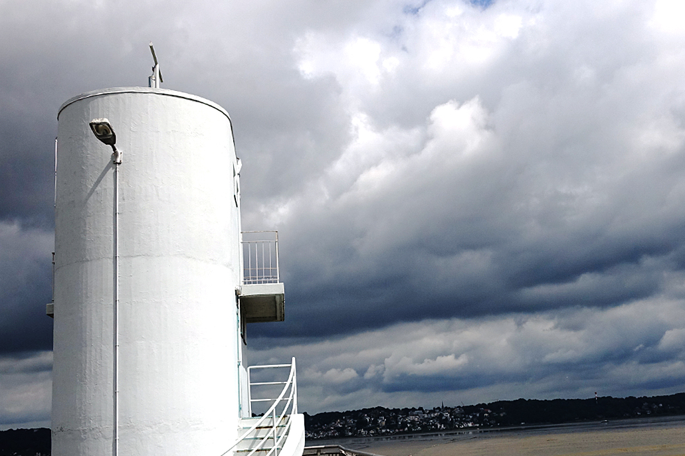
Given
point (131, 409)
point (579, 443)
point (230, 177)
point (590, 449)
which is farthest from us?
point (579, 443)

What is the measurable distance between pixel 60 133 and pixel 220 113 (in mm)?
3151

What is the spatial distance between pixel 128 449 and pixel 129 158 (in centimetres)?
522

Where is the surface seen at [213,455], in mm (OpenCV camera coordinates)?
(-2340, 4121, 13303)

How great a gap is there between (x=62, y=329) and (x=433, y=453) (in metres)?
63.3

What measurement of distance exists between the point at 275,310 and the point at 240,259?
1.61 meters

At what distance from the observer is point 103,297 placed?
13.2 m

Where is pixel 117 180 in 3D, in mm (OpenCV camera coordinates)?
(-4204, -883, 13549)

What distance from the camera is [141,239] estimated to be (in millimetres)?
13371

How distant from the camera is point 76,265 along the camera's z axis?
13.5m

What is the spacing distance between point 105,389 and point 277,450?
326 cm

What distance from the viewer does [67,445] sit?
12954 mm

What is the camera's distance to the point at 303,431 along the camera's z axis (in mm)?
14007

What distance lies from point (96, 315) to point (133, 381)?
1383 mm

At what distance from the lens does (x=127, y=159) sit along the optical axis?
13.6 metres

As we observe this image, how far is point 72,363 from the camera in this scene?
13.2 meters

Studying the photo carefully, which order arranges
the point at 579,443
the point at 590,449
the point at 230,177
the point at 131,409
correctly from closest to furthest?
the point at 131,409 < the point at 230,177 < the point at 590,449 < the point at 579,443

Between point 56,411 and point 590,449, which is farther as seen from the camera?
point 590,449

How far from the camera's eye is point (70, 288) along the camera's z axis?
13489 mm

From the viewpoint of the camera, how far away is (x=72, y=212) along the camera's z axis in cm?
1372

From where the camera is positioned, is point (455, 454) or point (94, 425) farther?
point (455, 454)

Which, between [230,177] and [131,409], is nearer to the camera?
[131,409]

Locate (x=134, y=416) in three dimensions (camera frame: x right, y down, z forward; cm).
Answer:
(-362, 328, 1274)
